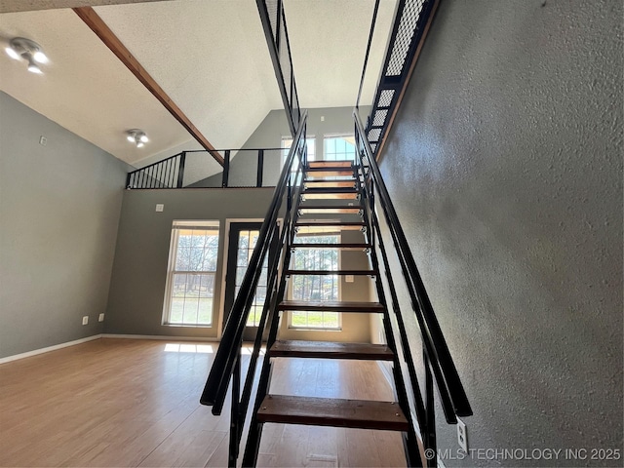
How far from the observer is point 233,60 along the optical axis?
4562 mm

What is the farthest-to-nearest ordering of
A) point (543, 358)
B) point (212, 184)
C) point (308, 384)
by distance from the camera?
point (212, 184) → point (308, 384) → point (543, 358)

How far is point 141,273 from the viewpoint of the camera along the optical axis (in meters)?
4.76

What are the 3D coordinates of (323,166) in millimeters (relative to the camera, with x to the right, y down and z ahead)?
(176, -1063, 4188)

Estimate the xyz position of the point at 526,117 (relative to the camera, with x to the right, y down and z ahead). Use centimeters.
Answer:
(65, -35, 81)

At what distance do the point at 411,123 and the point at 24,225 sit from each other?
4.75 metres

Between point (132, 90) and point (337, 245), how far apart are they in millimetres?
3790

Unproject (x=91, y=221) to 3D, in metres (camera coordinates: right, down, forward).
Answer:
(-3.66, -0.20, 4.43)

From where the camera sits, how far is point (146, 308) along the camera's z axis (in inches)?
182

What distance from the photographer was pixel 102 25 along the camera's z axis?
9.16 ft

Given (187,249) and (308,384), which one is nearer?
(308,384)

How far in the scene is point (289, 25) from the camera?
4.56 m

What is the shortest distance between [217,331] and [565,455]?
4.54 m

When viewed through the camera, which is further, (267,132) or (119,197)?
(267,132)

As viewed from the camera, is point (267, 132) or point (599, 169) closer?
point (599, 169)

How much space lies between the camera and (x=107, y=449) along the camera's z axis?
1.67 m

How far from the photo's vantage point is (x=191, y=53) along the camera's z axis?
3867 millimetres

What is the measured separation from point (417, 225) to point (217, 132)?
16.9 feet

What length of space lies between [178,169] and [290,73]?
11.9 feet

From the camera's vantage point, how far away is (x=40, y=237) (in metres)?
3.65

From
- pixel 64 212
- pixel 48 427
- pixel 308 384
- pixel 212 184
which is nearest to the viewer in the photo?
pixel 48 427

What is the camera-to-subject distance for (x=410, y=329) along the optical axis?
207cm

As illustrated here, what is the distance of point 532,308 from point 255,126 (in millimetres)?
6939
